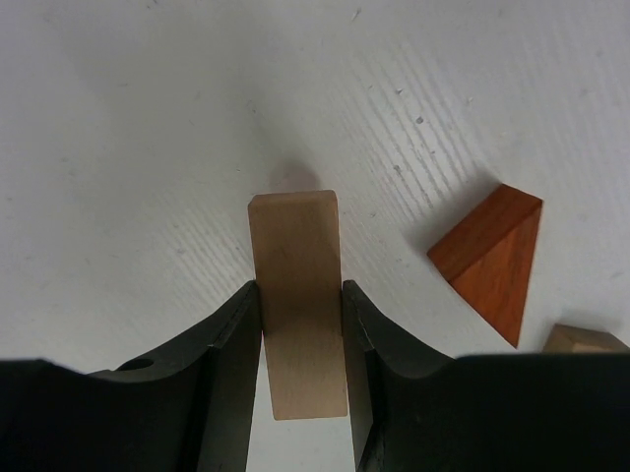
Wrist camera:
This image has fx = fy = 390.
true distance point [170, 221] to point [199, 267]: 0.023 meters
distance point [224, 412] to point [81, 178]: 0.115 meters
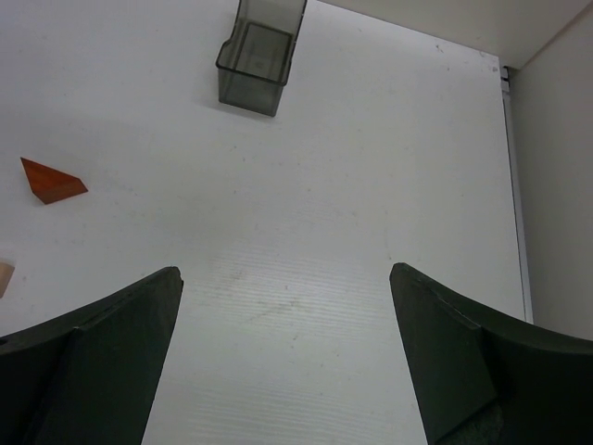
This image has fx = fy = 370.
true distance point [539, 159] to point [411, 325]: 0.521 meters
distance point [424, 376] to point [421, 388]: 0.007 meters
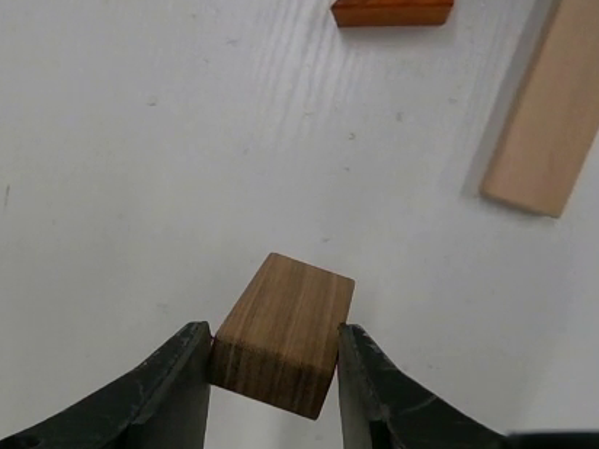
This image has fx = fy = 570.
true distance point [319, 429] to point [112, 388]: 0.169 meters
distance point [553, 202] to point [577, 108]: 0.034 meters
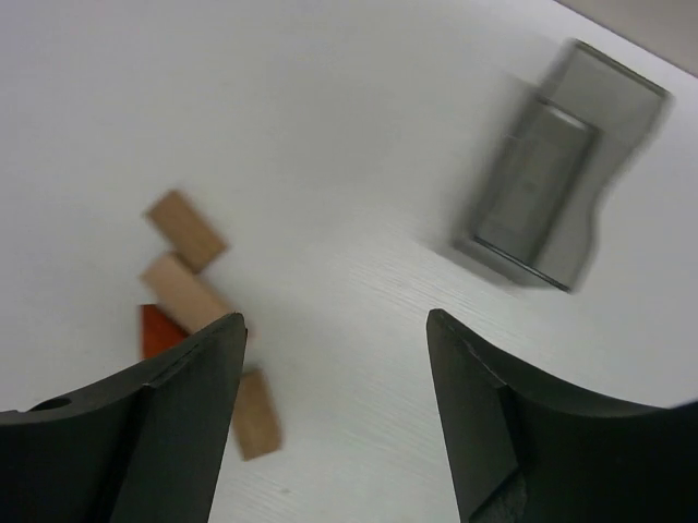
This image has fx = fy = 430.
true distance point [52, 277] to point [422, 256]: 0.280 meters
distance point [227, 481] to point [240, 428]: 0.047 meters
